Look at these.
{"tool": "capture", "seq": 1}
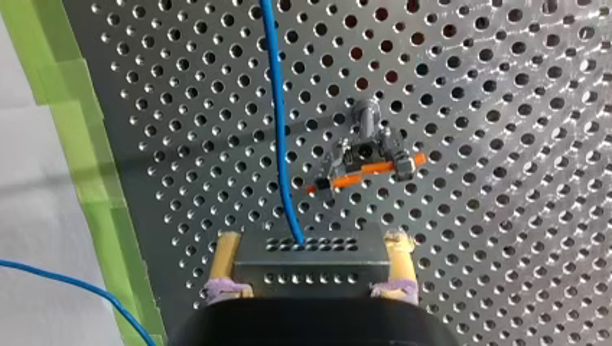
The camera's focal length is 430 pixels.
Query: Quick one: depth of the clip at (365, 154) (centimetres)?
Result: Approximately 19.0 centimeters.
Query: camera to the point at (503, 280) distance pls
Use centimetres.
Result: 32.6 centimeters, roughly.
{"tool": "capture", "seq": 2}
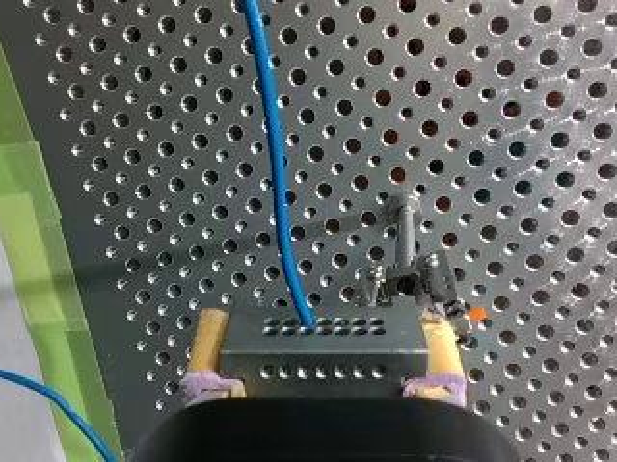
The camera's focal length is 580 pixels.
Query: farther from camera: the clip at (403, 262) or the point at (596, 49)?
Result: The point at (596, 49) is more distant.
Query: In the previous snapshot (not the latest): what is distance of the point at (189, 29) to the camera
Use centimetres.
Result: 30.1 centimeters from the camera.
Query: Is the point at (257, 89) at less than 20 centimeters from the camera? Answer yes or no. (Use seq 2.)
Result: No
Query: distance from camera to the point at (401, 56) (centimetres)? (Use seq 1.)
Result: About 29.2 centimeters from the camera.
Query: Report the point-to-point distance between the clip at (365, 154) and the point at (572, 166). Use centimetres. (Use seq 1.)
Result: Straight line: 18.6 centimeters.
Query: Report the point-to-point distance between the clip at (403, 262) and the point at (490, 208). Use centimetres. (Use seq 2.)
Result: About 11.0 centimeters, straight-line.
